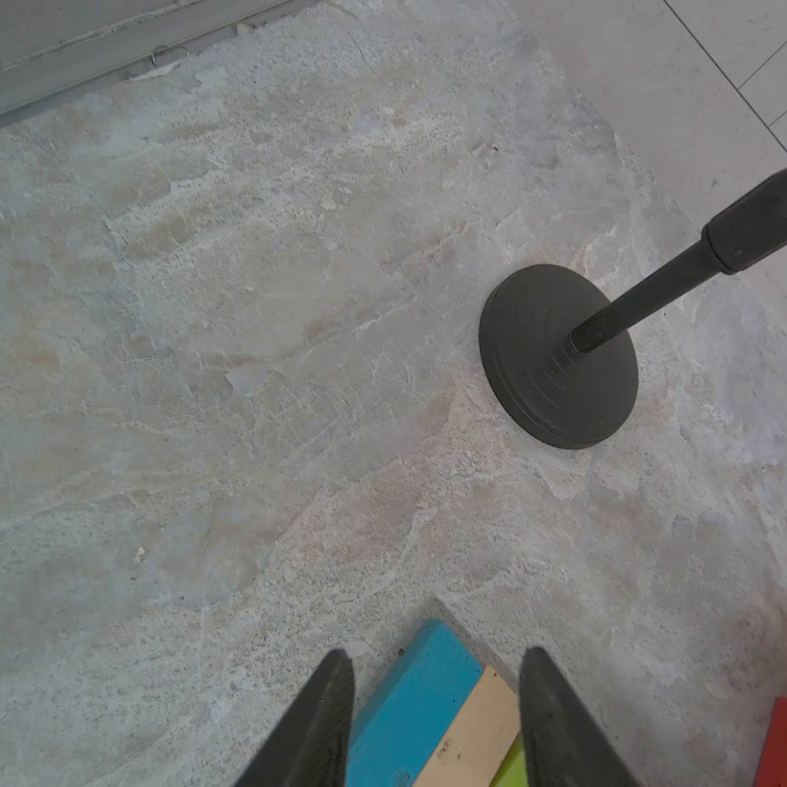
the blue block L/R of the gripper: left
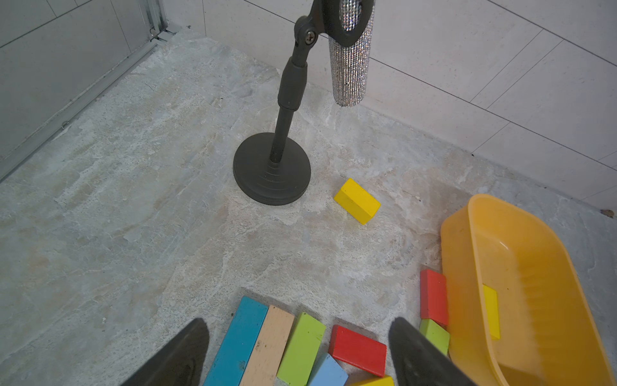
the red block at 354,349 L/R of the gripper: right
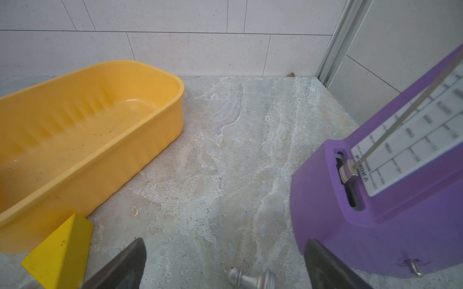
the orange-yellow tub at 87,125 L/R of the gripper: left
